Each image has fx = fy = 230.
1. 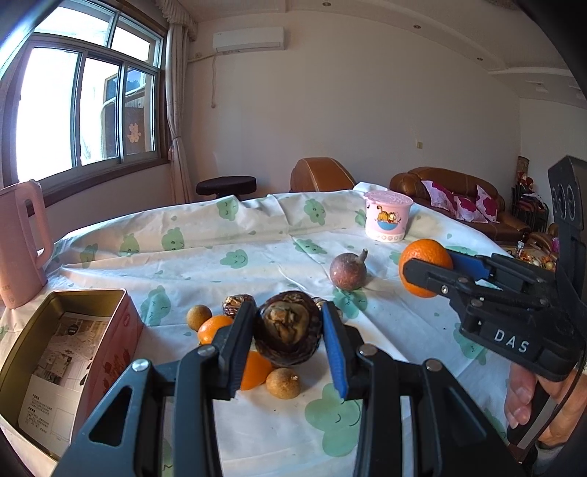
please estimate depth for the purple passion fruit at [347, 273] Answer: That's 26 centimeters.
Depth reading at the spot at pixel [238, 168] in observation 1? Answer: 236 centimeters from the camera.
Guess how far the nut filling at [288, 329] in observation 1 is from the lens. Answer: 10 centimeters from the camera.
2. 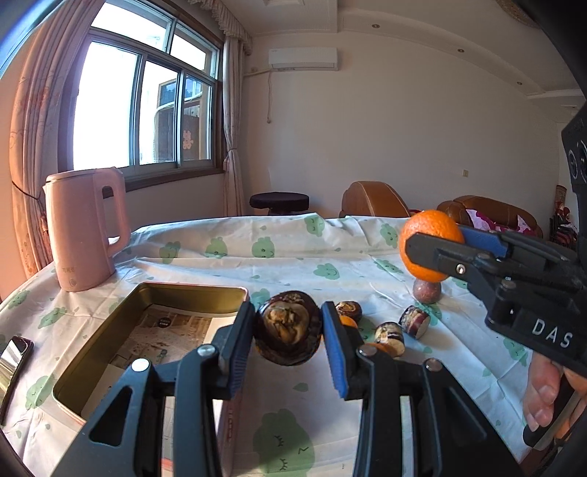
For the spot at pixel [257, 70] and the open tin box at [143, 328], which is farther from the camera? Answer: It would be the spot at pixel [257, 70].
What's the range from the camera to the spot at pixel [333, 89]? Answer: Roughly 201 centimeters.
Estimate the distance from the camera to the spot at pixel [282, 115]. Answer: Looks like 223 centimeters.
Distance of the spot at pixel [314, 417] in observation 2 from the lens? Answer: That's 14 centimeters.
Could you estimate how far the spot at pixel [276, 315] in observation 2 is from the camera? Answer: Estimated at 10 centimeters.
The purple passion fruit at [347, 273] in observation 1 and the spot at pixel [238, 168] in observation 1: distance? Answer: Looks like 239 centimeters.
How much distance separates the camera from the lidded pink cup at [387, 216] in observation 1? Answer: About 39 centimeters.
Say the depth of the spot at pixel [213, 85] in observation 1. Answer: Looks like 191 centimeters.
